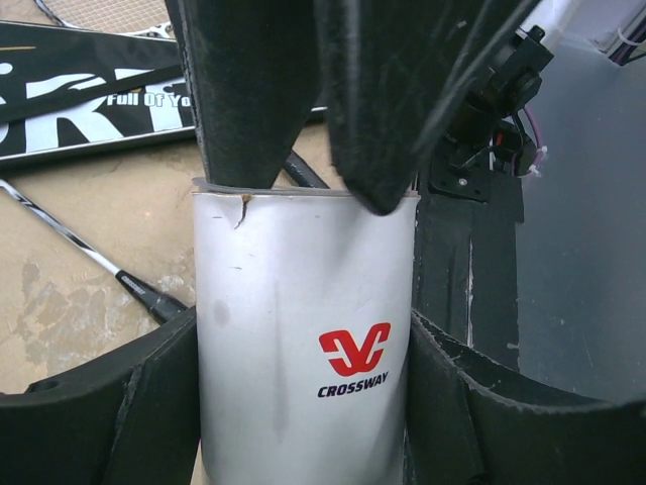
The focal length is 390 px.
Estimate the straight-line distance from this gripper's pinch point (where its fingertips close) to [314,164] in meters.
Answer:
0.31

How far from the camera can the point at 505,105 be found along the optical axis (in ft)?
1.28

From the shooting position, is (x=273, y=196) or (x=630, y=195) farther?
(x=630, y=195)

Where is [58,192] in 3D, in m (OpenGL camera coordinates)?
(-0.264, 0.052, -0.379)

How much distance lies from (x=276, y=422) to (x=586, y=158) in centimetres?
56.1

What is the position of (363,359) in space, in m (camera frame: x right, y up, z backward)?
(0.008, -0.027, -0.095)

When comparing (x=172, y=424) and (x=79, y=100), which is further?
(x=79, y=100)

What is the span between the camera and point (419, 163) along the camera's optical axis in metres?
0.07

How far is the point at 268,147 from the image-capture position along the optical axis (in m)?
0.10

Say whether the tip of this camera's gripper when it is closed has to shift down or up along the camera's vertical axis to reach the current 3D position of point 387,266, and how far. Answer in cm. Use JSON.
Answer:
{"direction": "up", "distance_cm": 1.9}

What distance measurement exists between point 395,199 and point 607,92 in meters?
0.69

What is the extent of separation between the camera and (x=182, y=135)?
0.41 meters

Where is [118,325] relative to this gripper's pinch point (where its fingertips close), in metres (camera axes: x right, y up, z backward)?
(-0.171, -0.044, -0.184)

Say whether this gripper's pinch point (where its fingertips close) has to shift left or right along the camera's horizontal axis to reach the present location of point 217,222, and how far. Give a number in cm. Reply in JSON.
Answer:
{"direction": "left", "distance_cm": 1.8}

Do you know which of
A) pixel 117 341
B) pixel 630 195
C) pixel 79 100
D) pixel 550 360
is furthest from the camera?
pixel 630 195

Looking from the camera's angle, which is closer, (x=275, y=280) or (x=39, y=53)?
(x=275, y=280)

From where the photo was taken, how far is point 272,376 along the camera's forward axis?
3.58 inches

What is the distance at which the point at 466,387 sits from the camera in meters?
0.07

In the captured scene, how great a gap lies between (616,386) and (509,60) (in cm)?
32.0

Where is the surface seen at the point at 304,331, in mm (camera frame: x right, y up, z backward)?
(-6, -20, -89)

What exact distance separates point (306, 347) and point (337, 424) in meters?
0.02

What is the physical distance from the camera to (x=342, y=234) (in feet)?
0.29

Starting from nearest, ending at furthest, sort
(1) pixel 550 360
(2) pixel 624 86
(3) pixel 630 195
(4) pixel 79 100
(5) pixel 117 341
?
(5) pixel 117 341 → (1) pixel 550 360 → (4) pixel 79 100 → (3) pixel 630 195 → (2) pixel 624 86

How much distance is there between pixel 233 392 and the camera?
0.10 meters

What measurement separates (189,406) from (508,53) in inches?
15.24

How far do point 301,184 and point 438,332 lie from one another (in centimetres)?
31.7

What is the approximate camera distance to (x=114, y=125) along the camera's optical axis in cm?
39.1
